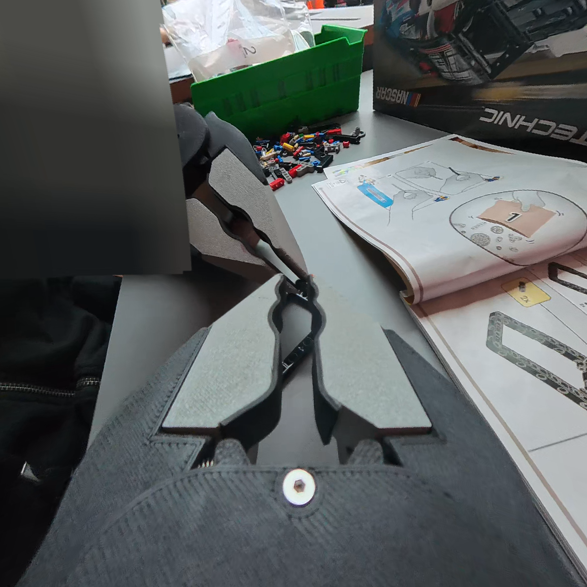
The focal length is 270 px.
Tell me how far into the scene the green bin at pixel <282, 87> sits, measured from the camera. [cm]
About 44.4cm.

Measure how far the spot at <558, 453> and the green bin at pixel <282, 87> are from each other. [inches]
About 21.2in apart.

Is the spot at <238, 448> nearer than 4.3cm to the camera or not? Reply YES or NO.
NO

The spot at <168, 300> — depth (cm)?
I'd estimate 26.6cm.

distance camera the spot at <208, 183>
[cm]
17.7cm or so.

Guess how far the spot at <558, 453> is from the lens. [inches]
Approximately 4.9in.

